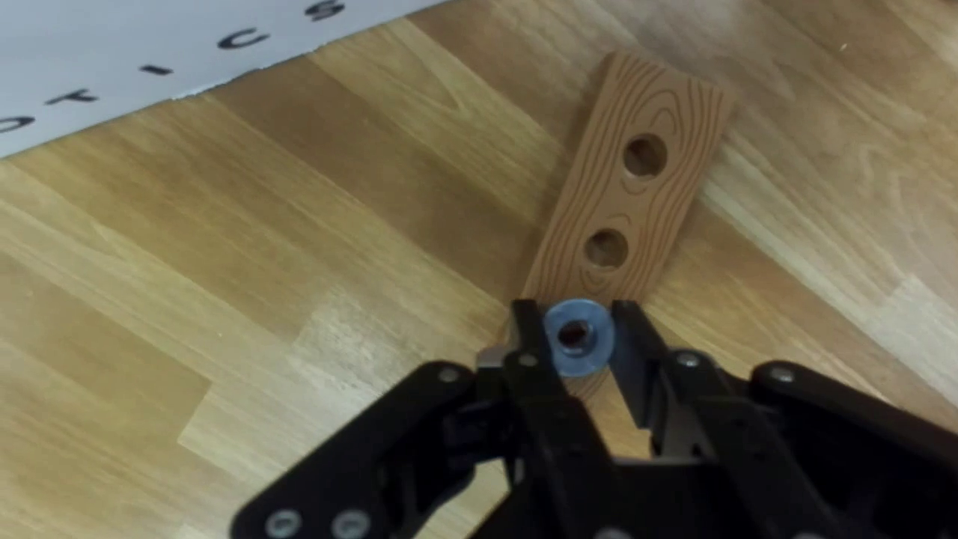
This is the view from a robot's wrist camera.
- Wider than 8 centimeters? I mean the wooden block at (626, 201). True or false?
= False
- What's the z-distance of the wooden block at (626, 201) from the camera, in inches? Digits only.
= 6.8
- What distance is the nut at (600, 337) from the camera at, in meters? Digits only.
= 0.171
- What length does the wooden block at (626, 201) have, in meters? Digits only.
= 0.074
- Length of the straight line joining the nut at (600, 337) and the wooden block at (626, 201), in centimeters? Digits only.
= 4.3
